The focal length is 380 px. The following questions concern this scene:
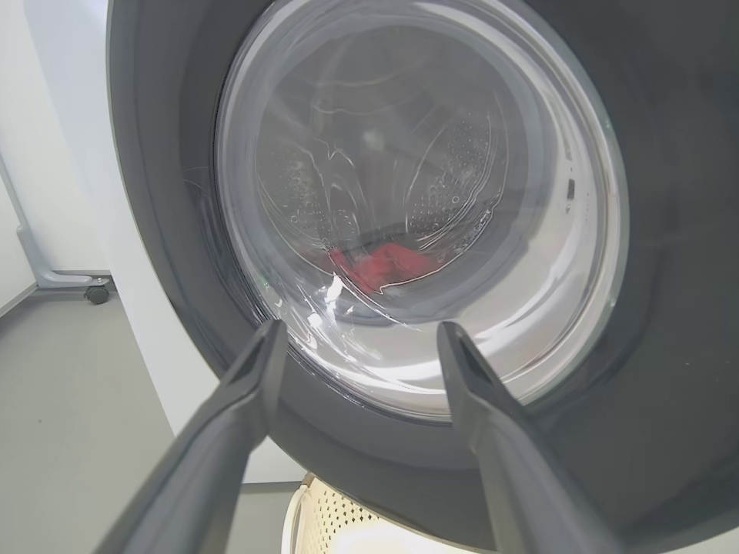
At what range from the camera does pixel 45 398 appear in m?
0.673

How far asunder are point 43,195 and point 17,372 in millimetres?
503

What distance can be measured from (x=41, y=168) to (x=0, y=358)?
490 mm

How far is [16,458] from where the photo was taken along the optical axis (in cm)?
56.4

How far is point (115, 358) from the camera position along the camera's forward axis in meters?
0.767

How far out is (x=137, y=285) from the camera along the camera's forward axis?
35.5 centimetres

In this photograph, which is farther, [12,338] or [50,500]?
[12,338]

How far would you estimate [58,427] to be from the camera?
24.33 inches

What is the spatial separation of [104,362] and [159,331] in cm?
51.0

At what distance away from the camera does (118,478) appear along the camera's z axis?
0.543m

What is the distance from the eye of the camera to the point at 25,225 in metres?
1.012

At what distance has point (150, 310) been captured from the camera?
14.52 inches

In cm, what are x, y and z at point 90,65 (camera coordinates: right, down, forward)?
(-20.3, -15.5, 26.0)

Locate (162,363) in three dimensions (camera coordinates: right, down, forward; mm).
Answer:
(-223, 94, 404)

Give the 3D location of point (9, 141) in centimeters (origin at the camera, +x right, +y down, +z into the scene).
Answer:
(-89.9, -34.0, 88.5)

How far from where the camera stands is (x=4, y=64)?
793 millimetres

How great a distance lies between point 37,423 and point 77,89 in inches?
25.15

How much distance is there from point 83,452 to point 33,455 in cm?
8.2

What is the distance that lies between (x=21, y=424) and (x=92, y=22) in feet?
2.298
